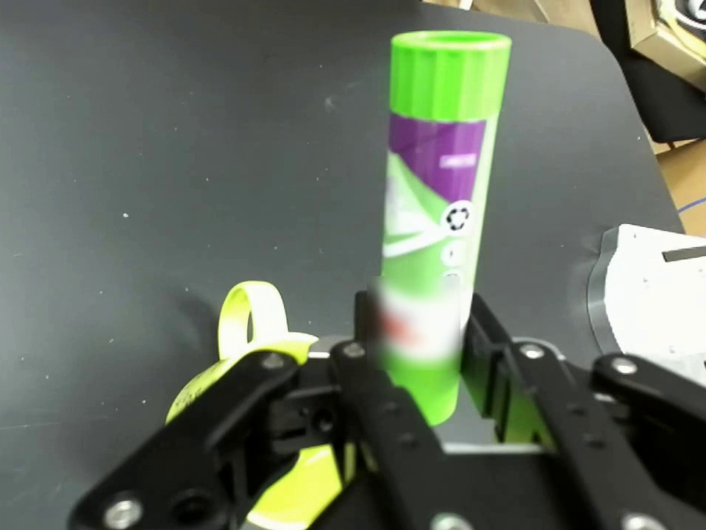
Judging by eye, the point at (72, 138) is 33.1 centimetres from the camera.
Checking the point at (549, 477) against the point at (70, 35), the one with less depth is the point at (549, 477).
Along the camera's viewing axis, the point at (190, 327) is 32.9 centimetres out.
The Euclidean distance from the point at (70, 35) to the point at (404, 307) measures 33.3 centimetres.
Taking depth into account, the point at (252, 132) and the point at (549, 477) are 35.1 centimetres apart.
The camera depth at the point at (404, 307) is 14.5 centimetres.
The point at (114, 90) sits 35.5 centimetres from the camera.
